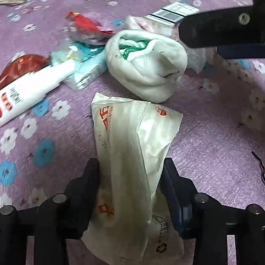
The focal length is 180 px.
I'm wondering how far the white bottle at (27,96) is from the brown-red wrapper at (21,66). Use a full sentence. The brown-red wrapper at (21,66) and the white bottle at (27,96) are 3.8 centimetres apart.
Tell me the distance from the viewpoint to the rolled white sock at (146,66). Use a full sentence. In this image, the depth of the rolled white sock at (146,66) is roughly 12.5 centimetres.
Which has the larger depth value, the teal packet at (87,62) or the white bottle at (27,96)? Use a full sentence. Between the teal packet at (87,62) and the white bottle at (27,96), the one lying at greater depth is the teal packet.
In the real world, how wide is the rolled white sock at (146,66)? Use a full sentence. Measured across, the rolled white sock at (146,66) comes to 6.2 centimetres.
